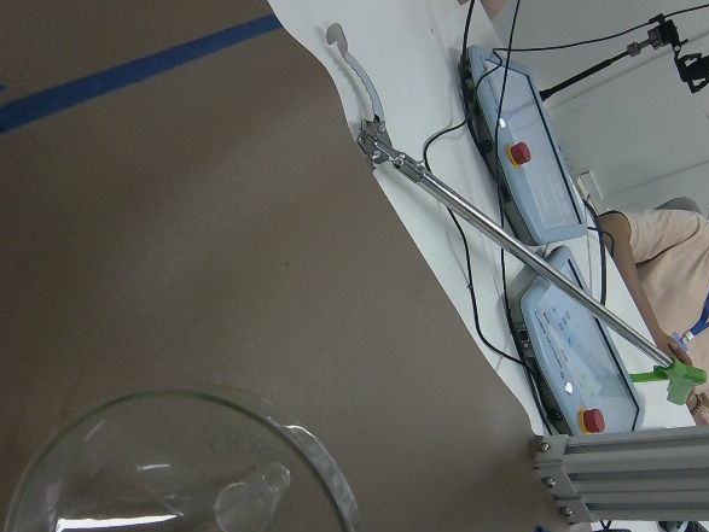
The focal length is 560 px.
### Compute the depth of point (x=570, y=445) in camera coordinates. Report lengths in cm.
About 41.9 centimetres.

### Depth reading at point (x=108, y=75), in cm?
About 25.6 centimetres.

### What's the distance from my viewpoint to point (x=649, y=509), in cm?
About 39.0 centimetres.

